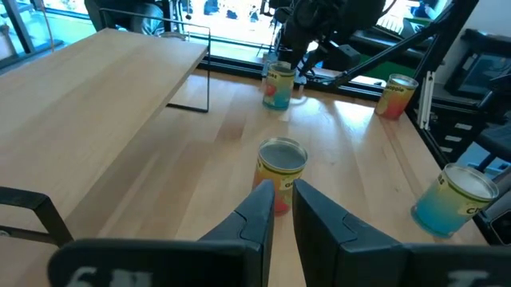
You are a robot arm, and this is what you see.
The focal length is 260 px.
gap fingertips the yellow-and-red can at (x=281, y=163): 9 inches.
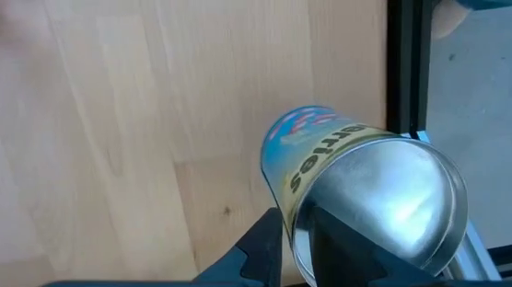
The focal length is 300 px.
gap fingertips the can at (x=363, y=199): 1 inch.
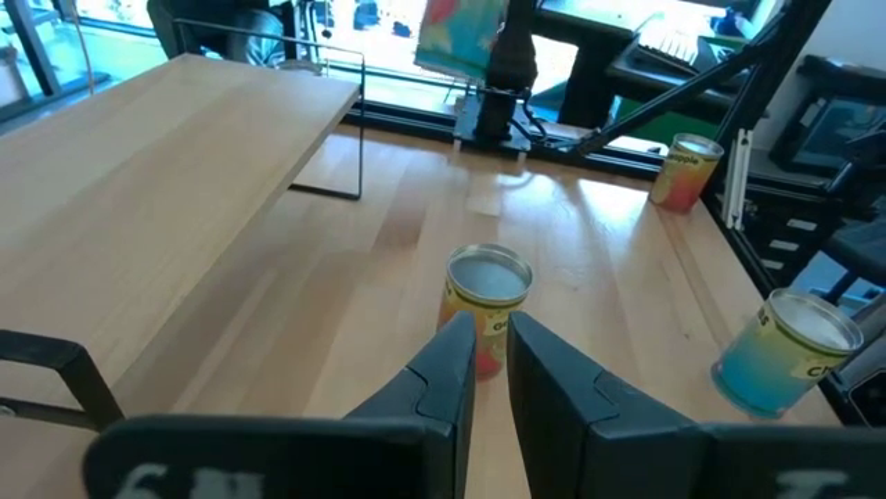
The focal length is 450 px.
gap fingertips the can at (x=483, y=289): 9 inches.
